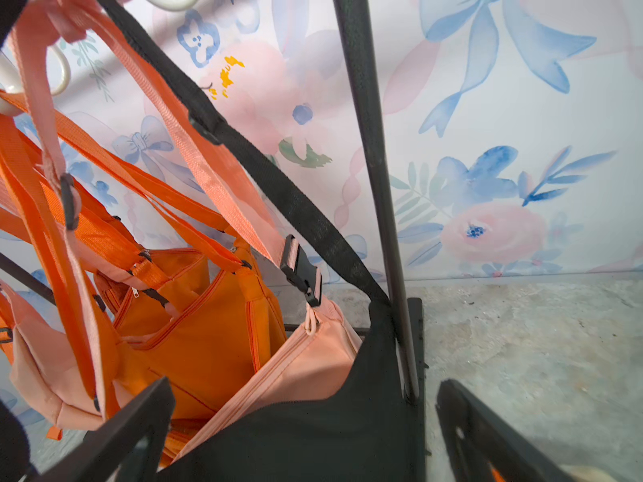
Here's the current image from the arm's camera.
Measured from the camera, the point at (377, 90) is 15 cm away.
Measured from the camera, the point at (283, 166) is 46 cm away.
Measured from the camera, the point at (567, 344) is 39 cm away.
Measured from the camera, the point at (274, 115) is 41 cm away.
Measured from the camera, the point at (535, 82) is 32 cm away.
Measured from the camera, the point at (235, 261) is 34 cm away.
